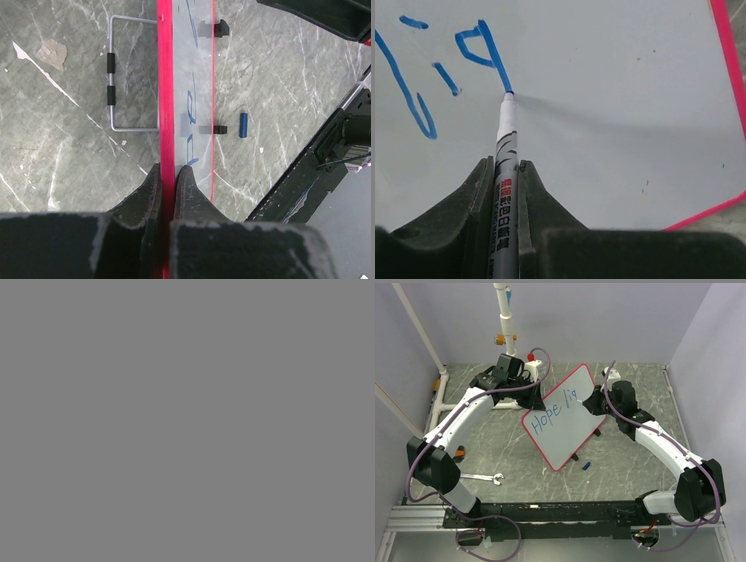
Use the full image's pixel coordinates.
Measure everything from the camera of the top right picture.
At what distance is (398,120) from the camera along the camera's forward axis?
0.178m

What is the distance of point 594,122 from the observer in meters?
0.205

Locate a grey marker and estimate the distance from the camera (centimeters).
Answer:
(505,191), 11.6 centimeters

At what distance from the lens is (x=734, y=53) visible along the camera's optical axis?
0.643 ft

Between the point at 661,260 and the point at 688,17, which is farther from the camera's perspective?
the point at 688,17

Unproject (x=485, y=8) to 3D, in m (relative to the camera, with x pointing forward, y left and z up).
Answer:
(0.152, 0.033, 0.058)

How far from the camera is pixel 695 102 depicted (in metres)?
0.210

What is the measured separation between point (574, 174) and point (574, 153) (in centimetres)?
1.9

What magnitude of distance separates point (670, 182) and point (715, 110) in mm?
60

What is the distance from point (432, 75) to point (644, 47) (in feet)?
0.347

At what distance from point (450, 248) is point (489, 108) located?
0.129m

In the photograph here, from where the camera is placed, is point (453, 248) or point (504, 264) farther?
point (504, 264)

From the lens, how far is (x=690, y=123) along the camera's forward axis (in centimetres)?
22.0

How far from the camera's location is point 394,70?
6.32 inches

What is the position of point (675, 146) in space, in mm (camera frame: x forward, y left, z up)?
(230, -71, -4)

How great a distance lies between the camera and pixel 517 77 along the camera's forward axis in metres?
0.177

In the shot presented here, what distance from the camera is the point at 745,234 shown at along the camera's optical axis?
29.5 centimetres
